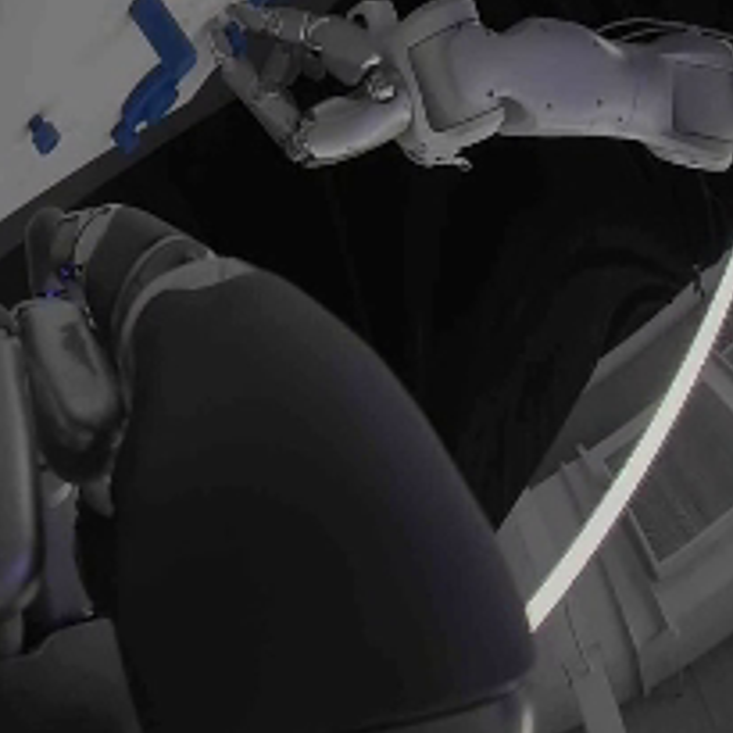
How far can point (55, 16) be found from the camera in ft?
0.43

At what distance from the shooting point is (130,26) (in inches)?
7.61

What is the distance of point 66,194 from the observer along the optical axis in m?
0.36

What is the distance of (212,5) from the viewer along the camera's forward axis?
0.945 ft

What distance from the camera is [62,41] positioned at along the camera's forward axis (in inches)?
5.78

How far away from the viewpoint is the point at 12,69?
0.13 meters

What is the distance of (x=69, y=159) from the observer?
0.951 ft
